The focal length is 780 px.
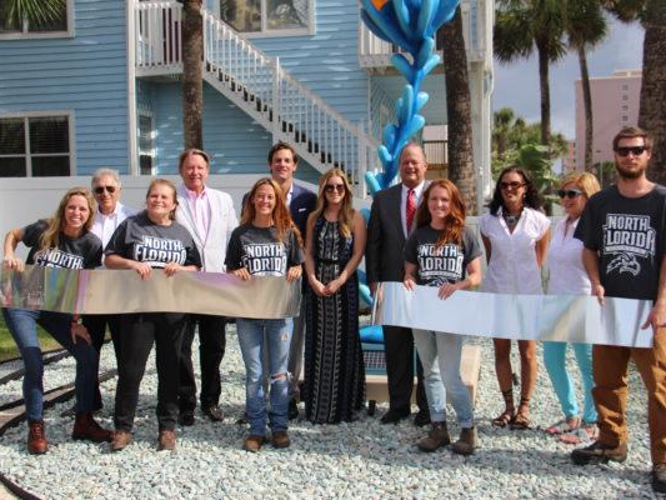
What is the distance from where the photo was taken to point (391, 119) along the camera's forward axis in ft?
62.9

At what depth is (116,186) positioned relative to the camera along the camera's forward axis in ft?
17.5

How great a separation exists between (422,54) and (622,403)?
3320 mm

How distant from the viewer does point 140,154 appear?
53.8ft

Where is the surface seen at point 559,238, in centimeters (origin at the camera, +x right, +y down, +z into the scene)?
(146, -8, 504)

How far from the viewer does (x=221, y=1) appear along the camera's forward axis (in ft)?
53.8

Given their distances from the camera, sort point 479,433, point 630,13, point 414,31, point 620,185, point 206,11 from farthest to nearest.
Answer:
1. point 630,13
2. point 206,11
3. point 414,31
4. point 479,433
5. point 620,185

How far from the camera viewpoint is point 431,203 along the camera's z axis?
4775mm

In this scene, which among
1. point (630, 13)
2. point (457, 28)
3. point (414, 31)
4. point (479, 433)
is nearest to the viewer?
point (479, 433)

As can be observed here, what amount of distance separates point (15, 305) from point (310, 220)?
77.0 inches

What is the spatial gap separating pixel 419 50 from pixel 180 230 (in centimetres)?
275

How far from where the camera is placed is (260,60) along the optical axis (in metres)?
15.2

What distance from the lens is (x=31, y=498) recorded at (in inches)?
166

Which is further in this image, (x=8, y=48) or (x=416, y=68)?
(x=8, y=48)

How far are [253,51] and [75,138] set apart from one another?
4283mm

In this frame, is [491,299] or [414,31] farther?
[414,31]

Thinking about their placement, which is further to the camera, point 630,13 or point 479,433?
point 630,13

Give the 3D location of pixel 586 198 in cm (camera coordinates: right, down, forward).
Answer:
(161, -33, 495)

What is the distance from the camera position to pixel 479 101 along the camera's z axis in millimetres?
16141

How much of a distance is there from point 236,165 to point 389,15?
9942 millimetres

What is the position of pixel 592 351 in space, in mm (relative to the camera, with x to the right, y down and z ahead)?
(1564, 613, 4695)

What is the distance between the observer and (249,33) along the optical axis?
1630 centimetres

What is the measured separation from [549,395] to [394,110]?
1406 cm
